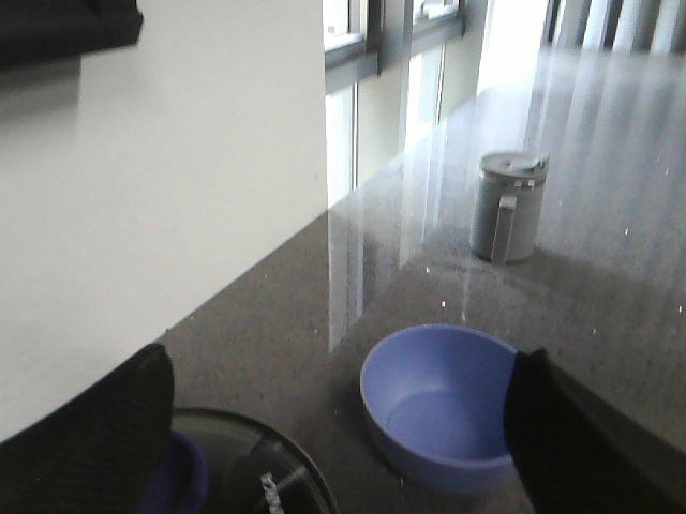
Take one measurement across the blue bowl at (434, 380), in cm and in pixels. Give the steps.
Physical span ~ 14.1 cm
Opposite edges: (437, 489), (438, 324)
Apparent span = sqrt((438 - 437)**2 + (489 - 324)**2) = 165 px
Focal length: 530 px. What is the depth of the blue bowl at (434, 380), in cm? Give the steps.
Depth = focal length * physical span / apparent span = 530 * 14.1 / 165 = 45.3 cm
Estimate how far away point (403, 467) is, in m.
0.40
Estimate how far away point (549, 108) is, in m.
1.36
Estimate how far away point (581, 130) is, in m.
1.22
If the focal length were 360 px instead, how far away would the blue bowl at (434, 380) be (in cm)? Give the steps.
Depth = focal length * physical span / apparent span = 360 * 14.1 / 165 = 30.8 cm
